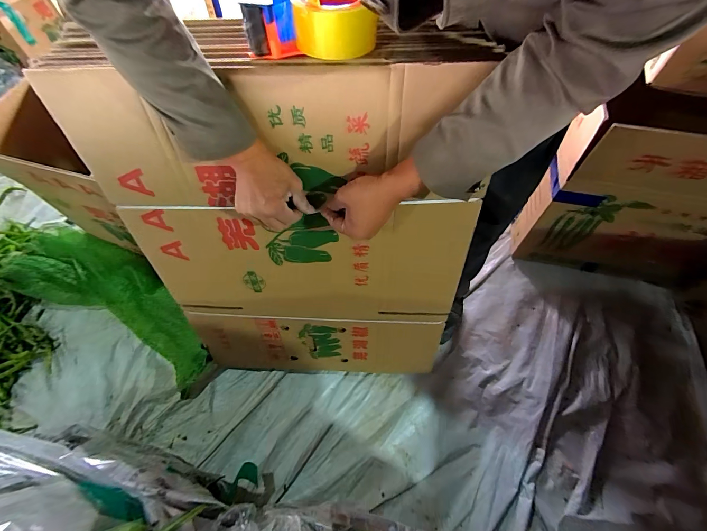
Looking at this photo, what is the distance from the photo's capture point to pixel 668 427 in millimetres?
835

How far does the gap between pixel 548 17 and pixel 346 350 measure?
0.749 m

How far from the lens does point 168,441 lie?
88.1 cm

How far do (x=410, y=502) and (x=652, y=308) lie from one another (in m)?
0.968

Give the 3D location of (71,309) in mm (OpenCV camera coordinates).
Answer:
(-965, 151, 1074)

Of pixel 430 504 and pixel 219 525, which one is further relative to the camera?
pixel 430 504

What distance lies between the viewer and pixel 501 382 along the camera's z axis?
0.927 meters

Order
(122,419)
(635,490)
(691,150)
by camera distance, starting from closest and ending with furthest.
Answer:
(691,150), (635,490), (122,419)

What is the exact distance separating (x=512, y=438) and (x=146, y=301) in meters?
1.167

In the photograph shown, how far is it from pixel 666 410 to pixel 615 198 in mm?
604

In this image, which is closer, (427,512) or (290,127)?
(290,127)

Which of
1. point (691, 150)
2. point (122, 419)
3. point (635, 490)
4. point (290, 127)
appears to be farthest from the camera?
point (122, 419)

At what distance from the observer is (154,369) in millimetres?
956

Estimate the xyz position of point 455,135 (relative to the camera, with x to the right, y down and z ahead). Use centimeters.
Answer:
(11.5, -14.8, 35.6)

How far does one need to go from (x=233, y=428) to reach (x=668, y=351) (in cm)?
131.9

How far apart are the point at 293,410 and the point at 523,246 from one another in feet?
3.014

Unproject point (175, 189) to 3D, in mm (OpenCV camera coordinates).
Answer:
(-299, -127, 527)

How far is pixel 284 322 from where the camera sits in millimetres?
777

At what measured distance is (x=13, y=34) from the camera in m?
1.526

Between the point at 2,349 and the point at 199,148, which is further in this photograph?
the point at 2,349

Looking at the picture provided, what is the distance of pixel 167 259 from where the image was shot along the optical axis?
64.2 centimetres

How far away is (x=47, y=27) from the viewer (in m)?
1.646

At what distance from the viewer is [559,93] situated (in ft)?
0.926
